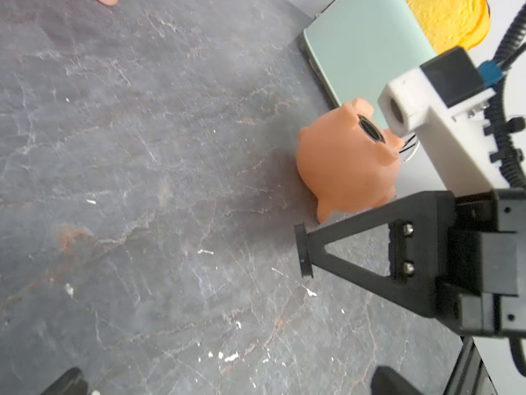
> From the tips of the fingers, how far is it to the peach-tan piggy bank at pixel column 343, row 165?
0.274 meters
